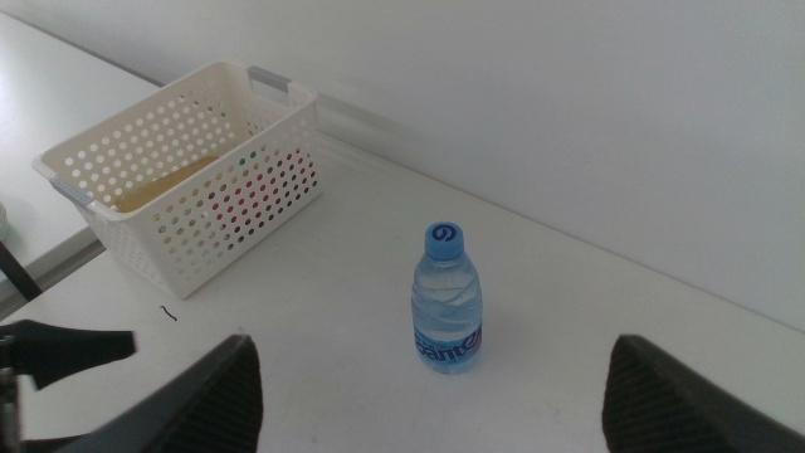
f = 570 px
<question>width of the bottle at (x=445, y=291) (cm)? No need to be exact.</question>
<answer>6 cm</answer>
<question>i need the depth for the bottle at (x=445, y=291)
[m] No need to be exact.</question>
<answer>0.46 m</answer>
